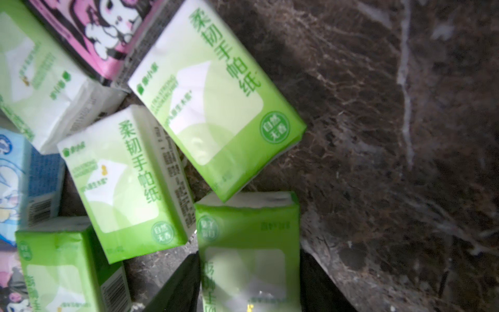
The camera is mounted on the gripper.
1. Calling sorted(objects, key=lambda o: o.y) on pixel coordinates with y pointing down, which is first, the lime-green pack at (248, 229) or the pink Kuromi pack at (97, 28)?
The pink Kuromi pack
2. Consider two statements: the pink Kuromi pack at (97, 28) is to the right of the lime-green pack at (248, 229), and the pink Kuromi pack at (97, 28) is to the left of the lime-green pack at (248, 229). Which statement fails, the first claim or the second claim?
The first claim
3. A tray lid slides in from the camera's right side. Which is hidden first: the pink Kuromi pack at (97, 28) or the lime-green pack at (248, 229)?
The lime-green pack
